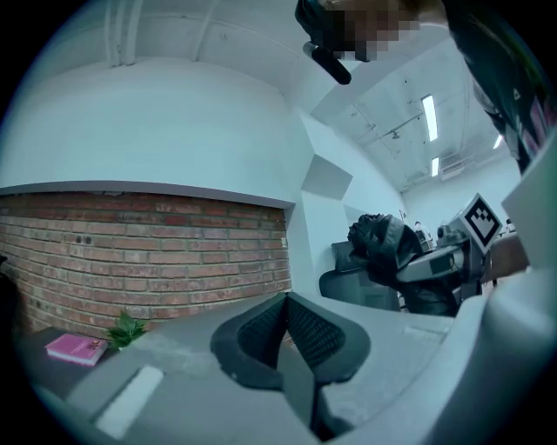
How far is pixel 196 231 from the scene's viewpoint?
1.766 feet

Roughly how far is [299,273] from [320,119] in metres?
1.144

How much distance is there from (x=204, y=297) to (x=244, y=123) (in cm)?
98.4

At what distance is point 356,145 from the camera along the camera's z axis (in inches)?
81.84

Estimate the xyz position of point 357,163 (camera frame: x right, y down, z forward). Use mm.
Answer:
(1111, -932, 1679)

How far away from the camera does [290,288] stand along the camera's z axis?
71.8 centimetres

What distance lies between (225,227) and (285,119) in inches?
37.11

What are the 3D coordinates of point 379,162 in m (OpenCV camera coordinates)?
(2.455, -1.604, 2.655)

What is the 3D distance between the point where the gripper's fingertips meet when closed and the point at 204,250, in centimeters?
56.3

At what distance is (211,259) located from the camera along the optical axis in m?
0.545

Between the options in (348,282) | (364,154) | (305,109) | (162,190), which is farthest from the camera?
(364,154)

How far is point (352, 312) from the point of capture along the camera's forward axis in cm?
6.7

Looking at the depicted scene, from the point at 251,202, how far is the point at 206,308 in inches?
21.74

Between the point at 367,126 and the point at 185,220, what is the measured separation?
2.899m

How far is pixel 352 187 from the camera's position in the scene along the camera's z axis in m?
1.250

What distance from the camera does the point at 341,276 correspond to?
0.585 meters

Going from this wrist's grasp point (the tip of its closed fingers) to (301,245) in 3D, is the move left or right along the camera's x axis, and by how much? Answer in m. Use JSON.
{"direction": "right", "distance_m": 0.094}

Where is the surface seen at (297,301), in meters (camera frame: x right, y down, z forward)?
(0.011, 0.058, 0.093)

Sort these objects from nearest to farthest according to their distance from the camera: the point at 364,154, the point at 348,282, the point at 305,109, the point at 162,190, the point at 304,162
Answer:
the point at 162,190 → the point at 348,282 → the point at 304,162 → the point at 305,109 → the point at 364,154

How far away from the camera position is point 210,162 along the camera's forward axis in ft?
1.681

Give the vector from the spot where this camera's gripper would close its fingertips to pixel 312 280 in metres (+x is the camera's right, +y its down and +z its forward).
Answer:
(0.141, 0.211, 0.493)

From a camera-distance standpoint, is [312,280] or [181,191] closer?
[181,191]

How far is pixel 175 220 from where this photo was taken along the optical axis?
1.627 feet

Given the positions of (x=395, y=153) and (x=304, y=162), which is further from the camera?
(x=395, y=153)

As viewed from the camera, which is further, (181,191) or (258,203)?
(258,203)

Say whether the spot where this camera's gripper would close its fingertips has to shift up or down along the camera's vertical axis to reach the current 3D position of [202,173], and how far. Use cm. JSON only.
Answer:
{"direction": "up", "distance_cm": 27.9}

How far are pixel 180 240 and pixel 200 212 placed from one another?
0.525 feet
